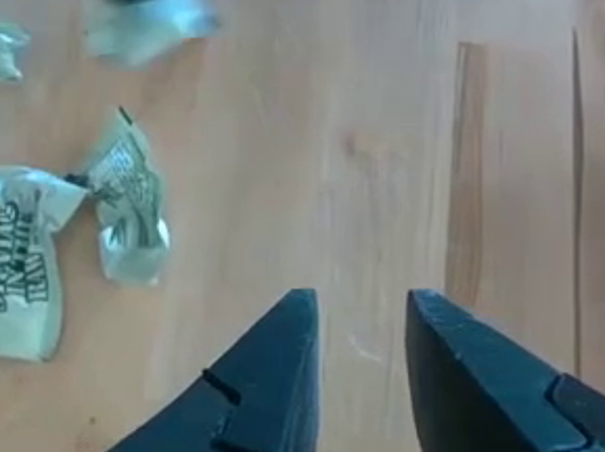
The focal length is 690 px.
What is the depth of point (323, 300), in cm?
21.0
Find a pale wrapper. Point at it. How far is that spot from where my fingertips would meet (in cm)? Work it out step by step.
Where the fingertips would meet: pixel (379, 326), depth ≈ 10.9 cm
Pale wrapper: pixel (15, 300), depth ≈ 19.3 cm
Ahead = object depth - fingertip depth = 19.3 - 10.9 = 8.4 cm
Right of the fingertips ≈ -9.5 cm
Down from the fingertips ≈ 0.7 cm
Straight-line distance = √(ahead² + right² + down²) = √(8.4² + (-9.5)² + 0.7²) = 12.7 cm
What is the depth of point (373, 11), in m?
0.242
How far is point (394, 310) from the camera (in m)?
0.212
